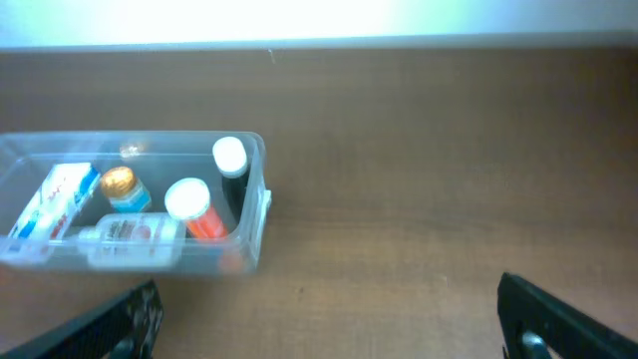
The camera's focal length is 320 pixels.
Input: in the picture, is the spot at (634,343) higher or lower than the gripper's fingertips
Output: Lower
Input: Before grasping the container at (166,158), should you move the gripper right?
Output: No
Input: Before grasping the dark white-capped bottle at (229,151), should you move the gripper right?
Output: No
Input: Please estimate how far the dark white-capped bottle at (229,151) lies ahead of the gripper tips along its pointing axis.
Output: 22.1 centimeters
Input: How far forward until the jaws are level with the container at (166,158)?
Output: 28.9 centimeters
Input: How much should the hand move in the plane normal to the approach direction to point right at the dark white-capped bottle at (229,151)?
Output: 8.4 centimeters to the left, 3.4 centimeters down
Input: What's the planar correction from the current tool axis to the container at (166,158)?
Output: 18.1 centimeters to the left, 6.7 centimeters down
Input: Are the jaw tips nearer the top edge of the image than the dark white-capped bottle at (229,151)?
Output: No
